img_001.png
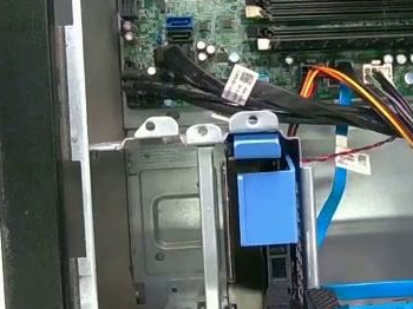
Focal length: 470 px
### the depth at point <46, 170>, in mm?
155

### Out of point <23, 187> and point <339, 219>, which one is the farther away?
point <339, 219>

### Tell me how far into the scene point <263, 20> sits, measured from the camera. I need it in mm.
295

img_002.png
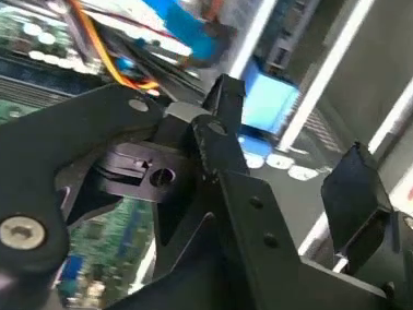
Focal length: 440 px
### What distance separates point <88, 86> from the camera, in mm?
328

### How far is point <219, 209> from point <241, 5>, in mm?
164

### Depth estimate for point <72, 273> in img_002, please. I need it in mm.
433

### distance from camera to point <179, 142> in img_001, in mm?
174

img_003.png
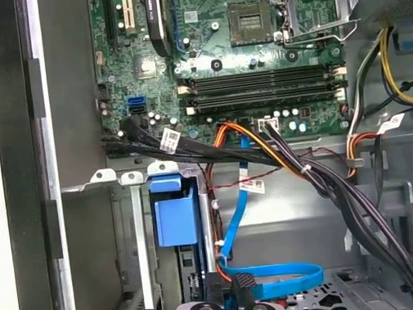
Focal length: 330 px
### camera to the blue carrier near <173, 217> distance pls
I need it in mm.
183

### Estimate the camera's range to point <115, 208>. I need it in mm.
337

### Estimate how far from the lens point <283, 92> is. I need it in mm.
313

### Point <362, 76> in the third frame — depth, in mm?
318

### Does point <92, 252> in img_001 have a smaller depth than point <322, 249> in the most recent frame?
Yes

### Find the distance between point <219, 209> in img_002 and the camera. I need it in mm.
86

